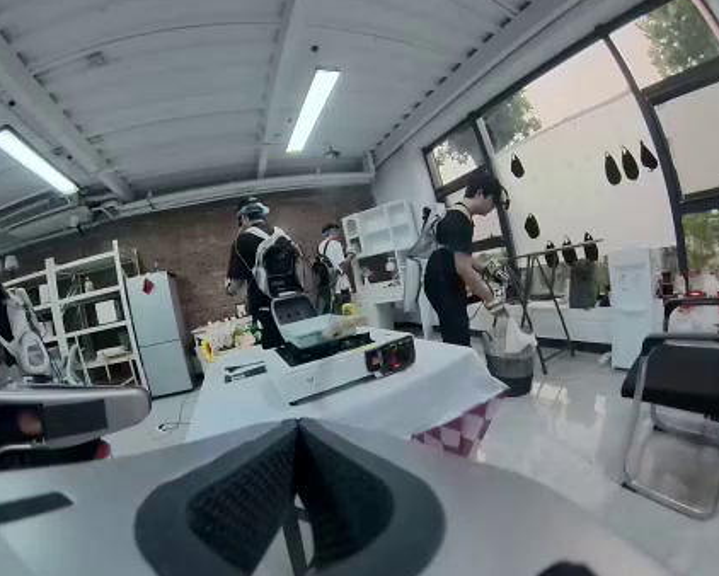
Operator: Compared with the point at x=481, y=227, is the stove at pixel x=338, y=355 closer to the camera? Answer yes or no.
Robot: yes
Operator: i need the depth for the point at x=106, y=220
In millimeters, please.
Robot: Approximately 2541 mm.
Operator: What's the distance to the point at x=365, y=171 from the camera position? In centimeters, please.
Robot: Its depth is about 415.9 cm.
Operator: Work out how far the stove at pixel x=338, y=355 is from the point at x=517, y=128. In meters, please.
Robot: ~3.136 m
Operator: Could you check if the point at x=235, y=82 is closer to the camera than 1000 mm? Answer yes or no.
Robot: no
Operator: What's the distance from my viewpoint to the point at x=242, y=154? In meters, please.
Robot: 3.016 m or so.
